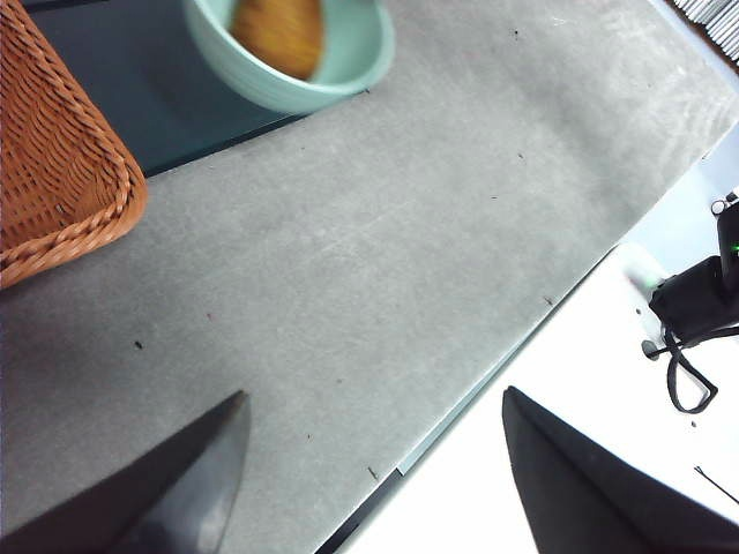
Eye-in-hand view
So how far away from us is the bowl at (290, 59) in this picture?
15.6 inches

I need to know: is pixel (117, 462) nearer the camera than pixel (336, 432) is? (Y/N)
Y

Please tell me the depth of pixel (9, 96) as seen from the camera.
12.1 inches

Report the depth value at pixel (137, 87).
14.9 inches

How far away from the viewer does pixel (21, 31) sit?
11.5 inches

